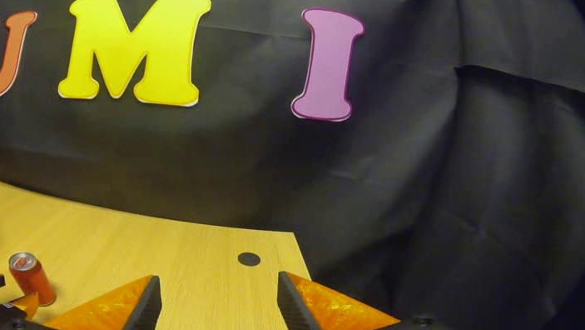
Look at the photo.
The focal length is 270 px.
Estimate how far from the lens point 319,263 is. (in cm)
77.1 cm

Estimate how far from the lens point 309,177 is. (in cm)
66.1 cm

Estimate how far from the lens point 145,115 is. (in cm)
51.3 cm

